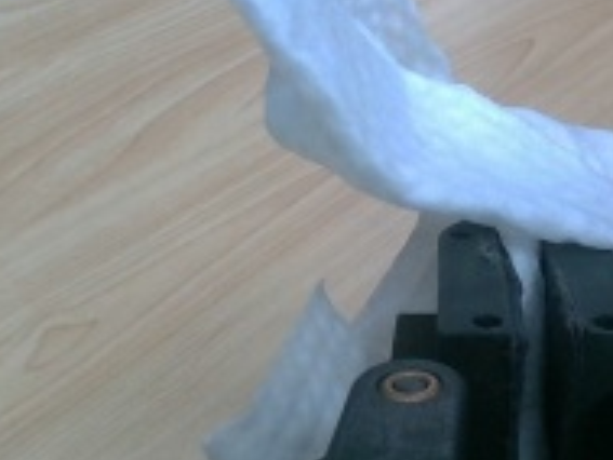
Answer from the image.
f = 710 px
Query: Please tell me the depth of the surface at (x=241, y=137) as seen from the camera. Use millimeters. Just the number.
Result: 262
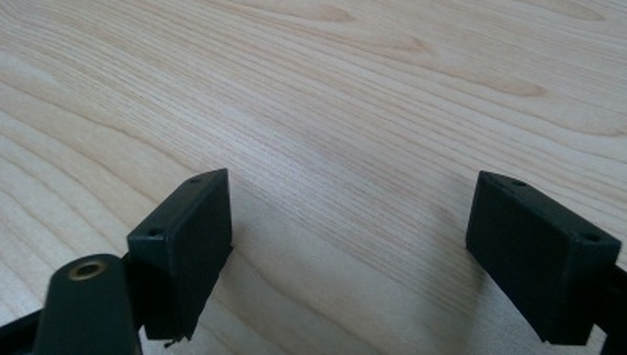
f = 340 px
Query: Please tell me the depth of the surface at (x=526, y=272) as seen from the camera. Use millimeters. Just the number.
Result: 67
